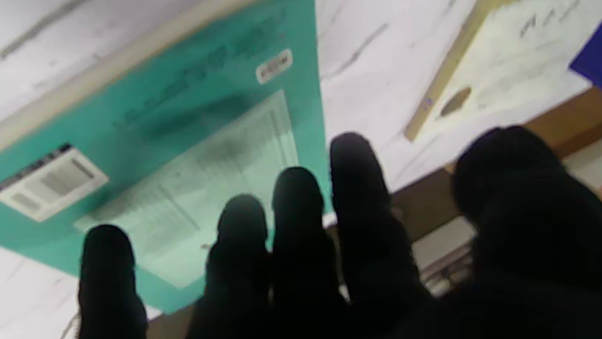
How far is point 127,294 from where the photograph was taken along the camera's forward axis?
10.5 centimetres

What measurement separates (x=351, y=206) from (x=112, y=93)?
7.7 centimetres

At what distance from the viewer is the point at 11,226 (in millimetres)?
124

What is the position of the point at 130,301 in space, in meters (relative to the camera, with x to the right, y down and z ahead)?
(-0.047, 0.036, 0.103)

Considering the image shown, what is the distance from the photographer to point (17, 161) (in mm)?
107

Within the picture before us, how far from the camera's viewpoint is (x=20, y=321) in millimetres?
168

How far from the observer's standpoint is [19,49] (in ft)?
0.301

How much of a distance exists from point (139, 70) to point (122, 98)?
0.011 m

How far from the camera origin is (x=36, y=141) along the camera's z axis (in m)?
0.107

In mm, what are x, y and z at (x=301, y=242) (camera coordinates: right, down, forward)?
(0, 19, 104)

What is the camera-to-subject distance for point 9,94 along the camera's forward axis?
97 mm

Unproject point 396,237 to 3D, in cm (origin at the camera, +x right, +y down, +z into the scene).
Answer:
(2.3, 1.7, 10.4)

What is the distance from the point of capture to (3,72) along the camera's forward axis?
0.304 ft

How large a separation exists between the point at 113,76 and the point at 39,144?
3.1cm

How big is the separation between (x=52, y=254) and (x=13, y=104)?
0.074 m

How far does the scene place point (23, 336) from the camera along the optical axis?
0.178m

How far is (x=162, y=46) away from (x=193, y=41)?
0.41 inches
